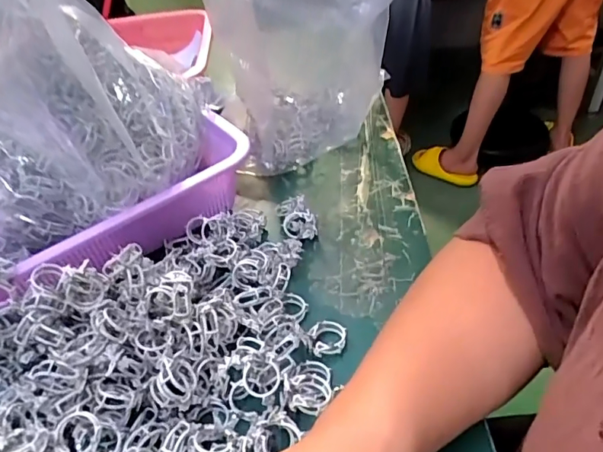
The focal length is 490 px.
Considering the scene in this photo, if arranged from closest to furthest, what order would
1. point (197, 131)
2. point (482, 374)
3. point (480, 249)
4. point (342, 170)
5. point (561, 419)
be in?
point (561, 419) → point (482, 374) → point (480, 249) → point (197, 131) → point (342, 170)

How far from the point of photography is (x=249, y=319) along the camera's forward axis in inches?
13.63

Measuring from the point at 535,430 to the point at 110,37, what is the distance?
39.9 cm

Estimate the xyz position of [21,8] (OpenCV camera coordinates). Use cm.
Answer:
(-22.0, -17.1, 38.3)

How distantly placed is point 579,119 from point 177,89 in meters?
1.85

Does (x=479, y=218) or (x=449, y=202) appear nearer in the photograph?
(x=479, y=218)

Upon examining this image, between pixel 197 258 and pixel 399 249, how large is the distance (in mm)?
170

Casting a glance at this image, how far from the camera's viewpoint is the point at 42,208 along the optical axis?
15.45 inches

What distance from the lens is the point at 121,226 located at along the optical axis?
0.38m

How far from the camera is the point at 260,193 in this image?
0.50m

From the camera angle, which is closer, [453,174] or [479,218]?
[479,218]

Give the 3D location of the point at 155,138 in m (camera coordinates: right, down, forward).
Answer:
(-0.123, -0.074, 0.413)

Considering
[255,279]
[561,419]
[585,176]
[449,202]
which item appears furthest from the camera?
[449,202]

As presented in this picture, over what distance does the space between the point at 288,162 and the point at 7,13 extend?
27.6 cm

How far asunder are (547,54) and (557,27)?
83 mm

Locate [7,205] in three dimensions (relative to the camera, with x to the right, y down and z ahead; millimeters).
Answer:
(-238, -17, 395)

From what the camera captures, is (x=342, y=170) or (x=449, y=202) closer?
(x=342, y=170)

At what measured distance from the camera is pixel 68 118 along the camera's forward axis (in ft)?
1.37

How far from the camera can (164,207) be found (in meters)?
0.40

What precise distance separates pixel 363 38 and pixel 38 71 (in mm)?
290

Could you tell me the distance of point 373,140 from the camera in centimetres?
54.3

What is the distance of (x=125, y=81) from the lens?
0.40 meters

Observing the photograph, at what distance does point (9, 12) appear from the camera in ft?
1.28
